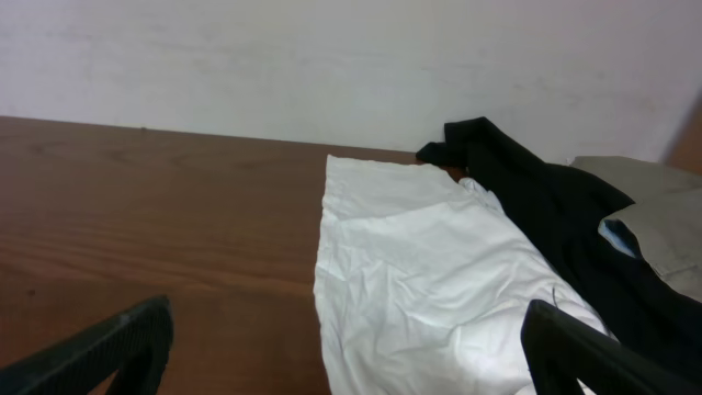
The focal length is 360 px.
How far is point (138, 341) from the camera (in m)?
0.081
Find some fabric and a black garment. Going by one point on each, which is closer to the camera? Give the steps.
Fabric: at (432, 272), depth ≈ 35.4 cm
Black garment: at (556, 199), depth ≈ 41.9 cm
Comparison: 35.4 < 41.9
Answer: fabric
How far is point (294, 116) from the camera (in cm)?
59.6
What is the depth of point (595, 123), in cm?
59.3
